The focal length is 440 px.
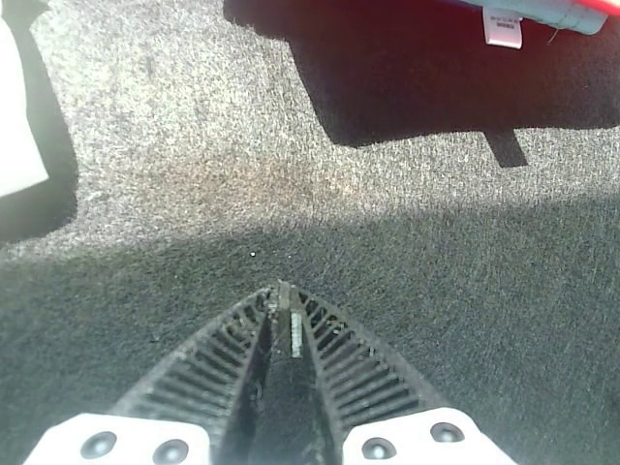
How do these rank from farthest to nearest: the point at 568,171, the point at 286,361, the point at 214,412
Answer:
1. the point at 568,171
2. the point at 286,361
3. the point at 214,412

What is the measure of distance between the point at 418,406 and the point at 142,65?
138mm

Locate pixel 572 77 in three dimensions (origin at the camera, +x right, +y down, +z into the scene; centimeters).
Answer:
(12.2, -6.9, 20.3)

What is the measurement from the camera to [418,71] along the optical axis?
7.17 inches

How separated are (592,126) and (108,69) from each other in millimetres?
205

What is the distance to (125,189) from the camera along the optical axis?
147 mm

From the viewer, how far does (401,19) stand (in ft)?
0.603

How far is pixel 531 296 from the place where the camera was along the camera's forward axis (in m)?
0.179

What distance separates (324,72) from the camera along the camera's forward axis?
17.1cm

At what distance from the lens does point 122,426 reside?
76 mm

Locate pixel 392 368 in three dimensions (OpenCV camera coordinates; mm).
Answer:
(19, 31, 96)

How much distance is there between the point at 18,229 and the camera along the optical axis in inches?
5.41

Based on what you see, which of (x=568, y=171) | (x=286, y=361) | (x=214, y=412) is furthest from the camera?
(x=568, y=171)

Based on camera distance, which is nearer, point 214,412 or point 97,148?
point 214,412

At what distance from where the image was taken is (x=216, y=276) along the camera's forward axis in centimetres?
15.0

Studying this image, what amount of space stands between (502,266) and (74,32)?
180 millimetres

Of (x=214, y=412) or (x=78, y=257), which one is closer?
(x=214, y=412)

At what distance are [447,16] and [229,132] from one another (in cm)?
10.9

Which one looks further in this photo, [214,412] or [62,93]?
[62,93]

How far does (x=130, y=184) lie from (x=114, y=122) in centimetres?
2.2

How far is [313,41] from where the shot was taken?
0.172 m

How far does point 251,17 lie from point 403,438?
0.498 ft

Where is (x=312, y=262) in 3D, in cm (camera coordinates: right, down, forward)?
(0.2, 1.3, 15.9)
